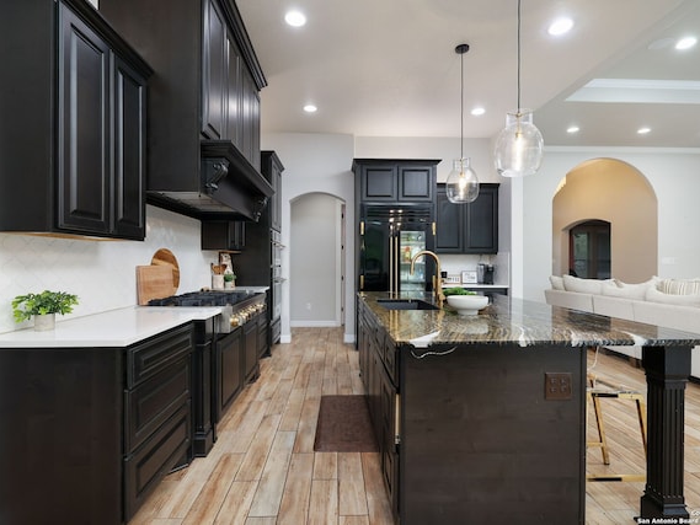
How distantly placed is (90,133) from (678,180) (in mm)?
8919

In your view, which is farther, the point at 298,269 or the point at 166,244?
the point at 298,269

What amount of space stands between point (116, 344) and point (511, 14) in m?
3.40

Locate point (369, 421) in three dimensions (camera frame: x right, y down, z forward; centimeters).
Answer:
(15, 122, 286)

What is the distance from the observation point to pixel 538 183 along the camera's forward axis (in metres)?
6.65

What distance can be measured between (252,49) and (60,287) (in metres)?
2.50

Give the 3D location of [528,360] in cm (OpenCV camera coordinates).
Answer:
(76, 42, 159)

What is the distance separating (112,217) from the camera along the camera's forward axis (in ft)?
6.14

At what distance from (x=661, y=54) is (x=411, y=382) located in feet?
15.4

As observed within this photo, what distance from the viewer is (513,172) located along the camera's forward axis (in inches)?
105

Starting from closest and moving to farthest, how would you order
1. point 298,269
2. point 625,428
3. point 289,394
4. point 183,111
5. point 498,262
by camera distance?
point 183,111 < point 625,428 < point 289,394 < point 498,262 < point 298,269

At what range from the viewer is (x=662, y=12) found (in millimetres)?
2824

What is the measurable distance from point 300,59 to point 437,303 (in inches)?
103

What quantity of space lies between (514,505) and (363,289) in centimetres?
369

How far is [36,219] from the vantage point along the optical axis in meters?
1.51

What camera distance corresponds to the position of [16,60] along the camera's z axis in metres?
1.52

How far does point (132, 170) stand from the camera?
80.8 inches

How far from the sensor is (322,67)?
3658mm

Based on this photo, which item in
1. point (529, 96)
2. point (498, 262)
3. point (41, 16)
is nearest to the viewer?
point (41, 16)

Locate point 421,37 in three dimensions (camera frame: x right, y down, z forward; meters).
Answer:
(0.61, -1.91, 3.16)

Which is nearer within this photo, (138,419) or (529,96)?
(138,419)

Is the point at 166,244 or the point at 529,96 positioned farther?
the point at 529,96

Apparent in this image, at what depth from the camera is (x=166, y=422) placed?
189cm
